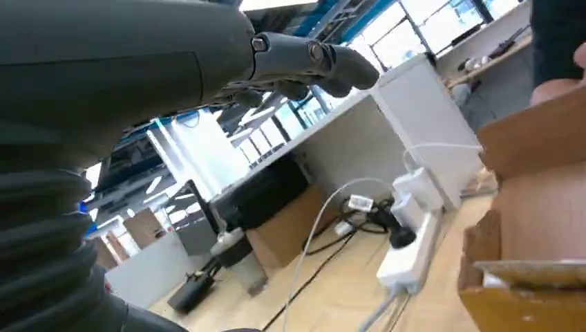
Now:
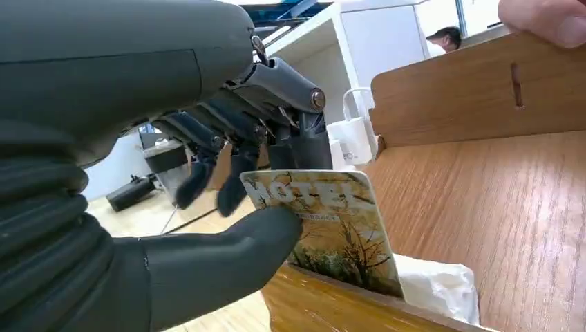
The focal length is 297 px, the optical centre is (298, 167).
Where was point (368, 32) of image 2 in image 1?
[403, 96]
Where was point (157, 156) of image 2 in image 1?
[227, 251]
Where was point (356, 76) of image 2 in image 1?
[408, 136]
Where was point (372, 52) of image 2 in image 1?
[412, 111]
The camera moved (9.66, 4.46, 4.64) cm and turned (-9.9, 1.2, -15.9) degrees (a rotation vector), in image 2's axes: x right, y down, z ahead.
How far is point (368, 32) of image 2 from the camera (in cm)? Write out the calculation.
Match in image 1: (403, 96)
Lens distortion: small
Corrected for the turn = (403, 96) rotated by (9.9, -1.2, 15.9) degrees = (424, 73)
Disparity in x = 424 - 368 = 56 px
Pixels from centre = 424 - 298 = 126 px
Depth = (focal length * move right - pixels from centre * move ahead) / disparity = (297 * 9.66 - 126 * 4.64) / 56 = (2869.02 - 584.64) / 56 = 2284.38 / 56 = 40.8 cm
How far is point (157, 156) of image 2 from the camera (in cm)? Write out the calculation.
Match in image 1: (227, 251)
Lens distortion: small
Corrected for the turn = (227, 251) rotated by (9.9, -1.2, 15.9) degrees = (210, 176)
Disparity in x = 210 - 157 = 53 px
Pixels from centre = 210 - 298 = -88 px
Depth = (focal length * move right - pixels from centre * move ahead) / disparity = (297 * 9.66 - (-88) * 4.64) / 53 = (2869.02 - (-408.32)) / 53 = 3277.34 / 53 = 61.8 cm
